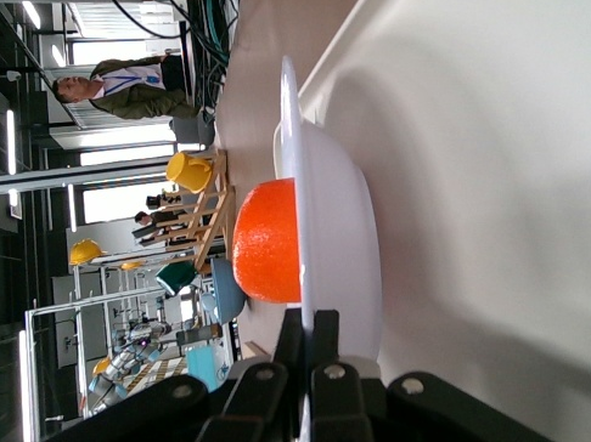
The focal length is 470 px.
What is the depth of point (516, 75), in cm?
14.0
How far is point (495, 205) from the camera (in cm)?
15.7
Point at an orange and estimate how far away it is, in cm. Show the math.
Position in the image: (265, 260)
Opposite edges: (262, 183), (267, 300)
Span in the image = √((267 − 262)² + (300 − 183)²) = 117 px
Actual span ≈ 6.2 cm
Distance from the camera = focal length × actual span / span in the image = 470 × 6.2 / 117 = 24.9 cm
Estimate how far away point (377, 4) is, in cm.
21.4
